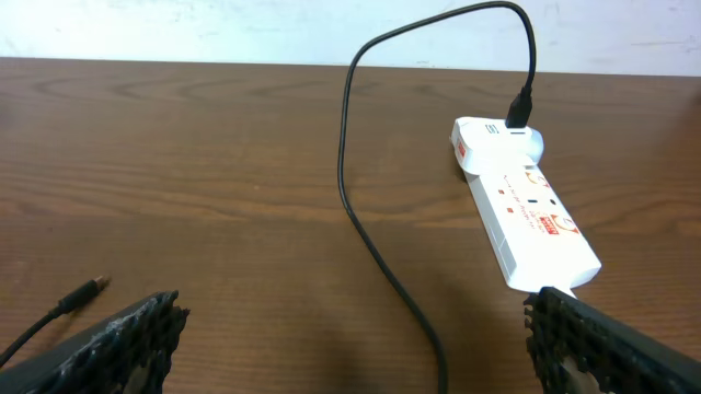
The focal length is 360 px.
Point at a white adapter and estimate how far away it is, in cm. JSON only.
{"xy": [546, 257], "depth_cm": 23.5}
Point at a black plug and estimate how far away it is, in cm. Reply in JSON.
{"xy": [521, 105], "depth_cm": 29.8}
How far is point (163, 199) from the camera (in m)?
0.320
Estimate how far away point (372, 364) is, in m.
0.208
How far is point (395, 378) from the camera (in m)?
0.203
